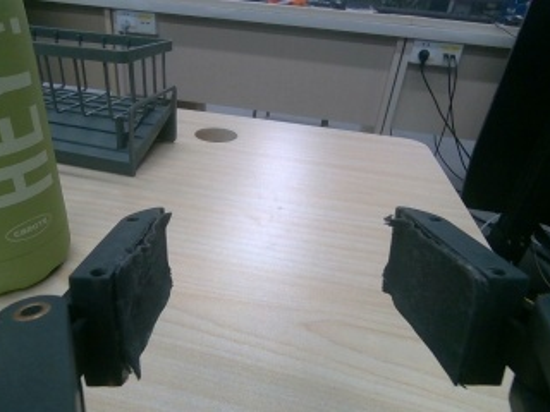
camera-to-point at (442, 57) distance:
4.8 ft
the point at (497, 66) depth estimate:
4.8 ft
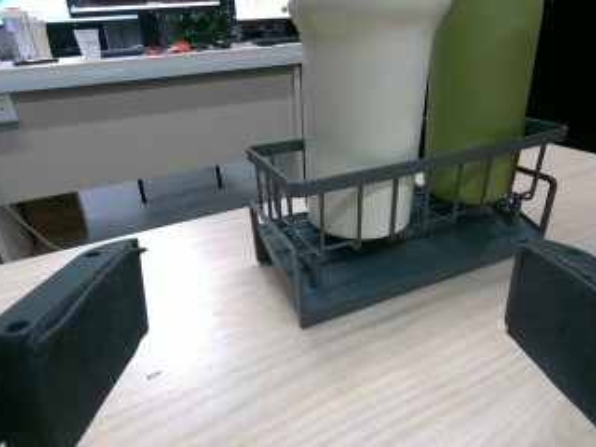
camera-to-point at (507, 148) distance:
1.0 ft
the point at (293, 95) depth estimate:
5.3 ft
